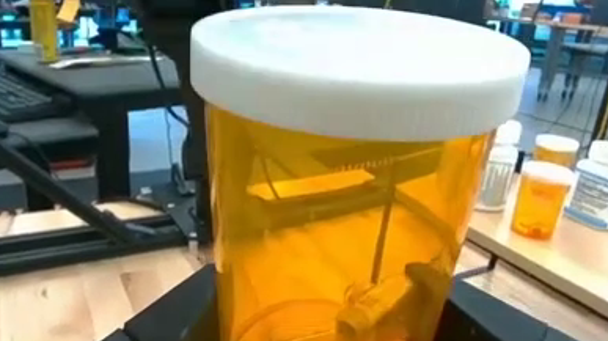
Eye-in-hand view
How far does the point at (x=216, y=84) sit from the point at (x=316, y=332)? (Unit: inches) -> 1.6 inches.
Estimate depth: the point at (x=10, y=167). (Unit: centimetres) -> 58.1 centimetres.
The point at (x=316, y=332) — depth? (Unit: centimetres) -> 7.7 centimetres.
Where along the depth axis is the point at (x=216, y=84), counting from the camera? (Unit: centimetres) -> 6.6 centimetres.
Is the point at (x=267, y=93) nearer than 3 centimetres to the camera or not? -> No.
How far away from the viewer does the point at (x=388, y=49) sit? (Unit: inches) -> 2.7 inches.
